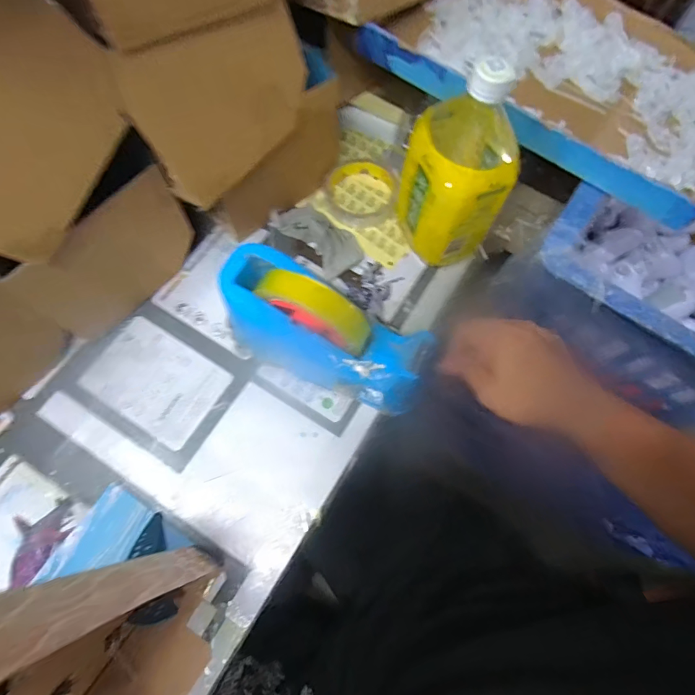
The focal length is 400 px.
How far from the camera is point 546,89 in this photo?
1.385 feet

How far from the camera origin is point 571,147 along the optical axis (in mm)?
371

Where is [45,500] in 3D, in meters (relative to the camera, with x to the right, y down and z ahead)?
(-0.276, 0.140, 0.369)

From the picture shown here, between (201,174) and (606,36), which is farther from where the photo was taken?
(606,36)

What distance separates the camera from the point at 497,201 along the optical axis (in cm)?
37.8

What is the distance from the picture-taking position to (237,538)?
368 millimetres

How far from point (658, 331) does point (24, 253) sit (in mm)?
499

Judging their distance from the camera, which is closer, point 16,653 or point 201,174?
point 16,653

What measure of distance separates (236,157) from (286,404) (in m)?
0.240

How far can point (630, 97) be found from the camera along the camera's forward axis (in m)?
0.427

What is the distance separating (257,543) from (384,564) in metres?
0.190

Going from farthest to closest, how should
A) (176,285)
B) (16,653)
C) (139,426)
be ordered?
1. (176,285)
2. (139,426)
3. (16,653)

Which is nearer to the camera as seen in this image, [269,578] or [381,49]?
[269,578]

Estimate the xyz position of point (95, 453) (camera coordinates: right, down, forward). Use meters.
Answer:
(-0.239, 0.101, 0.385)

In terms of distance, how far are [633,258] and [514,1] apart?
389 mm

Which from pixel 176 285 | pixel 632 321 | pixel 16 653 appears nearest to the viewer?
pixel 16 653

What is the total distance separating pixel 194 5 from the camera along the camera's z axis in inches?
11.05

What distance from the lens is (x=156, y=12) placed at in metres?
0.268

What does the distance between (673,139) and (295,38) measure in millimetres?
381

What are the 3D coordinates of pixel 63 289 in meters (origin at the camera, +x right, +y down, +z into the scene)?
(-0.245, -0.050, 0.348)

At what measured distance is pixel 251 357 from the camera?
0.422 metres

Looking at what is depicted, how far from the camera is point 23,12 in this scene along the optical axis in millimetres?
230

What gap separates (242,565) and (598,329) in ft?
1.302
